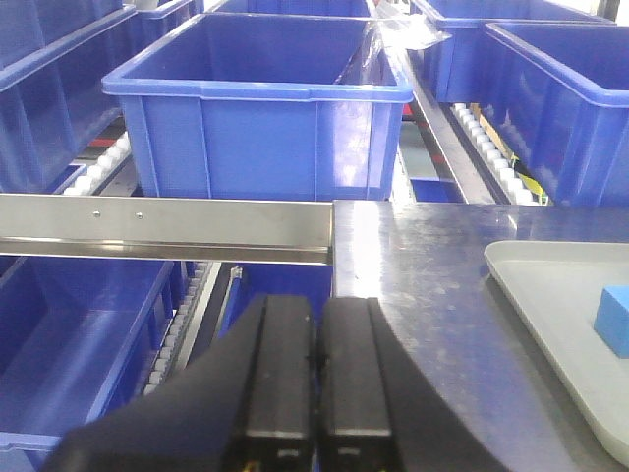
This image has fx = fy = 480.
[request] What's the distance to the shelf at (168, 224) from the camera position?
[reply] 61.5cm.
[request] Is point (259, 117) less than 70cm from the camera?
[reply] Yes.
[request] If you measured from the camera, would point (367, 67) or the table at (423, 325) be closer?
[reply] The table at (423, 325).
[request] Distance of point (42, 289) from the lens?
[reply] 110.4cm.
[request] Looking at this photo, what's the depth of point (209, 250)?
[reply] 63.0cm.
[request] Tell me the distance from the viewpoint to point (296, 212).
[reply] 59.3cm.
